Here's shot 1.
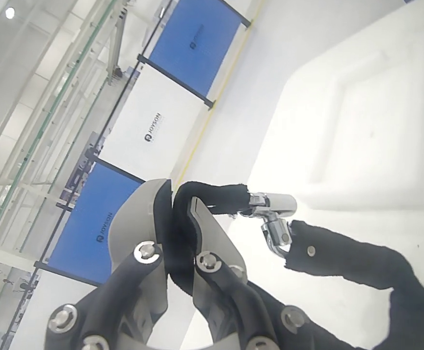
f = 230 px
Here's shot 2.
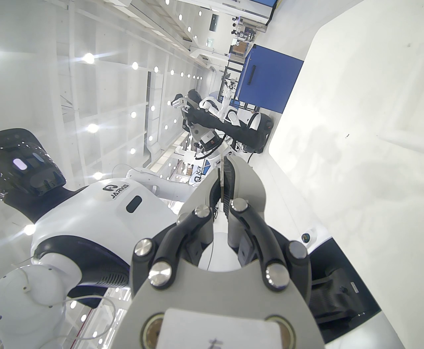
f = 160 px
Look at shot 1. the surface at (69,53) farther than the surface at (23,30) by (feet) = 3.2
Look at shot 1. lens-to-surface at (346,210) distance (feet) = 1.1
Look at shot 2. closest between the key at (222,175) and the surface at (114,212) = key at (222,175)
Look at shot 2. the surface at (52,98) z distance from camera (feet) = 8.6
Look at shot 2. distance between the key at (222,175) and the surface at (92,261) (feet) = 1.4
